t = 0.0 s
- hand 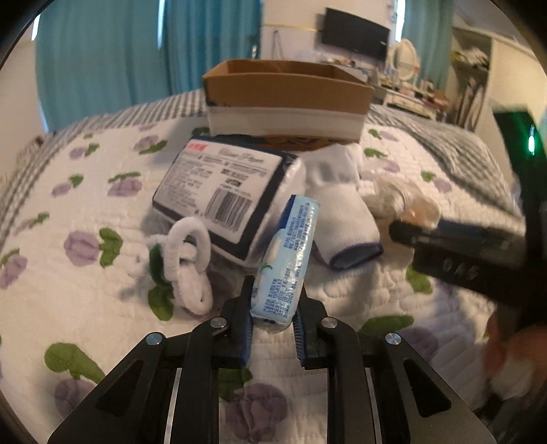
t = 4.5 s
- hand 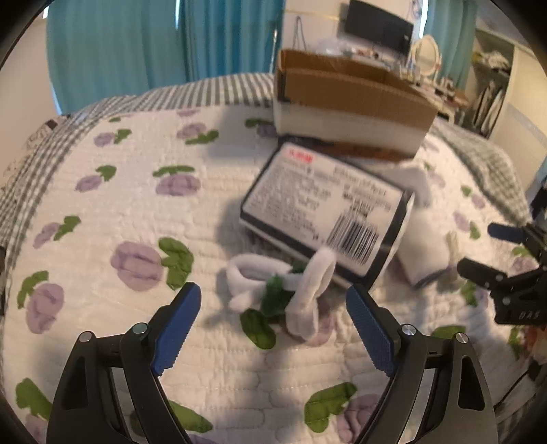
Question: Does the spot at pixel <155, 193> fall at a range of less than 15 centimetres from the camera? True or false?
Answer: False

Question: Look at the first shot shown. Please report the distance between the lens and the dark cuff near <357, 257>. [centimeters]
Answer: 15.4

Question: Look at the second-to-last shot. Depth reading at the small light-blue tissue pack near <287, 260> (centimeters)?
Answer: 9.5

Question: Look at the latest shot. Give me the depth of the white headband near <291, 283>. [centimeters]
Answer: 11.6

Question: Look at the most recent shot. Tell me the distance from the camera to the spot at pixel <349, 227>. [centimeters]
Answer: 12.8

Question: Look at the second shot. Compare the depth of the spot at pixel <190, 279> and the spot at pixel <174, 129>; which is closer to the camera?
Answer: spot at pixel <190, 279>

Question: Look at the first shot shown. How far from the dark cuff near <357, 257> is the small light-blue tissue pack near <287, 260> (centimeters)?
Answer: 8.3

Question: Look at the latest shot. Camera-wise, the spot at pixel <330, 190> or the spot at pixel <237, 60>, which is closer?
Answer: spot at pixel <330, 190>

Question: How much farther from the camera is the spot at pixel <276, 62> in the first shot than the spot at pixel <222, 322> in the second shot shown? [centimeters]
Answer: 17.1

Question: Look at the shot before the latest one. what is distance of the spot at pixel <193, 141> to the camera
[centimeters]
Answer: 16.6

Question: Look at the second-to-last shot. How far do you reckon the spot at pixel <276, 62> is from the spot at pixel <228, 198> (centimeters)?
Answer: 35.0

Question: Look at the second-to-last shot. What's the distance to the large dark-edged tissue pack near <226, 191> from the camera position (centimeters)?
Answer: 13.7

